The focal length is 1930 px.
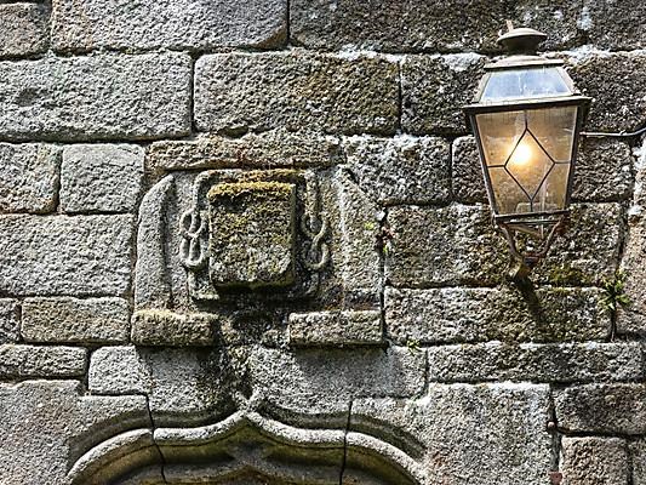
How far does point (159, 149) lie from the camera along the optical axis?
718 cm

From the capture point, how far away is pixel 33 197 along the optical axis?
23.7ft

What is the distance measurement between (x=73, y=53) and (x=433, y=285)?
5.56 feet

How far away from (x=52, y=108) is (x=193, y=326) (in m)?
1.11

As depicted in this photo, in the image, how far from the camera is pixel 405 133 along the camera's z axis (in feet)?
23.2

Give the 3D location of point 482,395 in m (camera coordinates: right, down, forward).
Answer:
(0.55, 0.53, 6.69)

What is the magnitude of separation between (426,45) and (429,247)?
2.58 ft

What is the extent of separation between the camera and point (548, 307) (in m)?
6.78

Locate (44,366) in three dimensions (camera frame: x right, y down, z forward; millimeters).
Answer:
(-1007, 449, 6989)

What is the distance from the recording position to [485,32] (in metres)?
7.14

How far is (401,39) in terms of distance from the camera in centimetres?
718

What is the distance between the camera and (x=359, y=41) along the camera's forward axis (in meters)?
7.21

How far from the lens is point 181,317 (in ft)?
22.6

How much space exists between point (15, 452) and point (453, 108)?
2016mm

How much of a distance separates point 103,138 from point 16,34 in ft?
1.95

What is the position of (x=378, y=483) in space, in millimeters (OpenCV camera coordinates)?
(197, 852, 6842)

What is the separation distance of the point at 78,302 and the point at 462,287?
55.0 inches

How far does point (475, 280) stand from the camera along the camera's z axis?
6863mm
